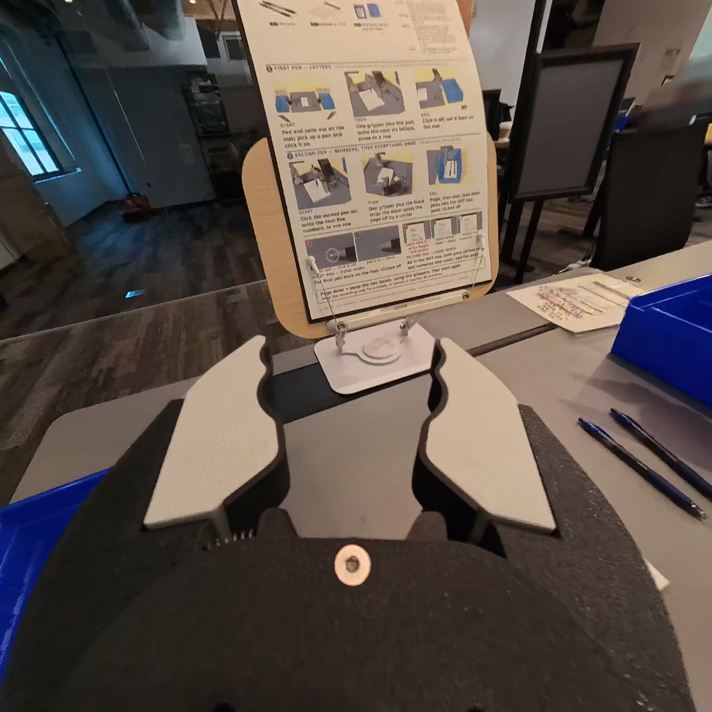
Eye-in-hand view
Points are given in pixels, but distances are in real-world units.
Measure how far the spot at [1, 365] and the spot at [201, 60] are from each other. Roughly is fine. Approx. 527 cm
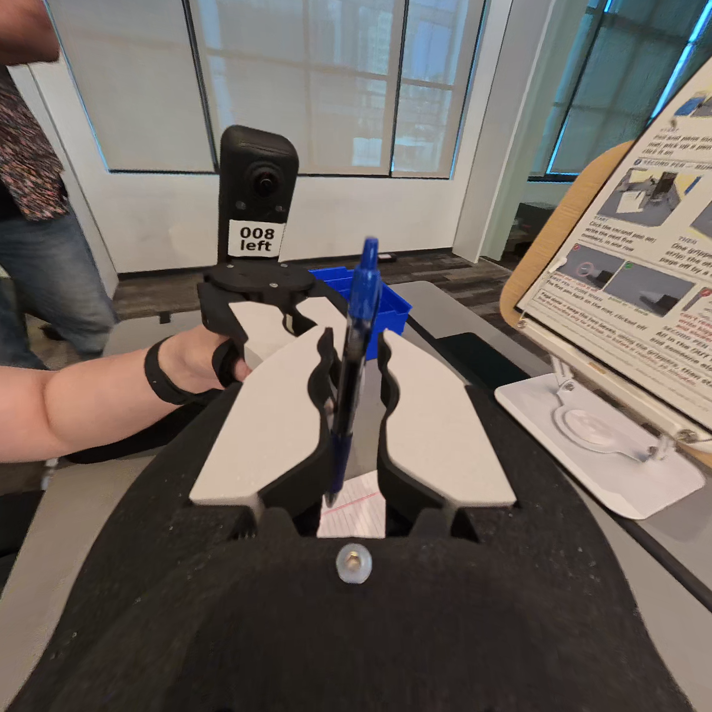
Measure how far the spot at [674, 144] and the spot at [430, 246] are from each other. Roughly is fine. Approx. 340 cm
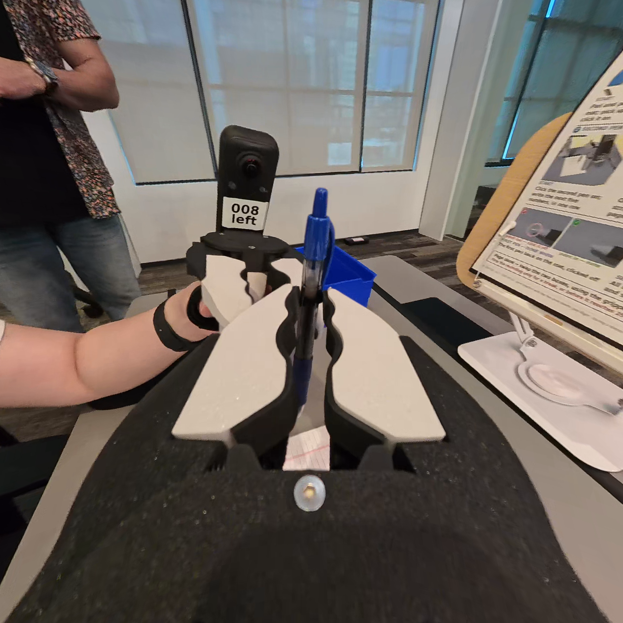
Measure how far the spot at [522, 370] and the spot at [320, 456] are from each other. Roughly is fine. Approx. 35 cm
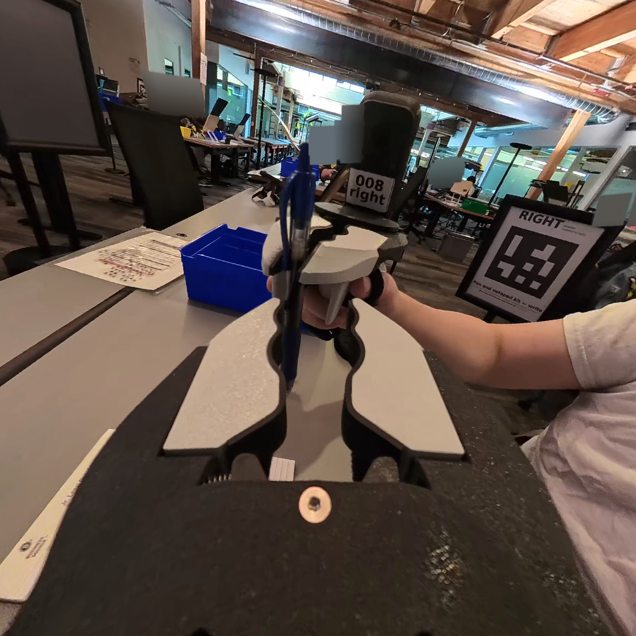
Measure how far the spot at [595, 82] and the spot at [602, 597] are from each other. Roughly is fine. Approx. 722 cm
